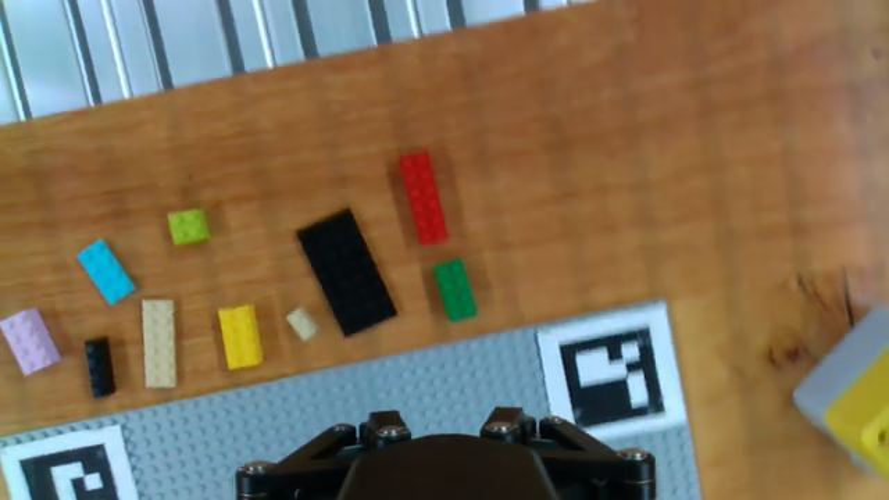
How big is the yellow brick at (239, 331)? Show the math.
Physical size: about 3.3 cm
Edge pixels: (236, 309), (246, 366)
Size in pixels = sqrt((246 - 236)^2 + (366 - 309)^2) = 58 px
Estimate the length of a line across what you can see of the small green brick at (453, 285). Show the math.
Physical size: about 3.3 cm
Edge pixels: (447, 262), (464, 318)
Size in pixels = sqrt((464 - 447)^2 + (318 - 262)^2) = 59 px
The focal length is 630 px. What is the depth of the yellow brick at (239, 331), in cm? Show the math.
Depth = focal length * physical size / size in pixels = 630 * 3.3 / 58 = 35.8 cm
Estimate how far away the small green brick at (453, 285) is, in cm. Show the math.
Depth = focal length * physical size / size in pixels = 630 * 3.3 / 59 = 35.2 cm
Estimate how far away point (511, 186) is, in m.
0.35
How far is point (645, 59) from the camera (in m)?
0.34
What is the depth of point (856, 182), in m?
0.35
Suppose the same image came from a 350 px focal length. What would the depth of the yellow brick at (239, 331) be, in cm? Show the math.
Depth = focal length * physical size / size in pixels = 350 * 3.3 / 58 = 19.9 cm
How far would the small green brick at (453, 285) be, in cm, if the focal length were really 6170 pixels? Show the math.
Depth = focal length * physical size / size in pixels = 6170 * 3.3 / 59 = 345.1 cm
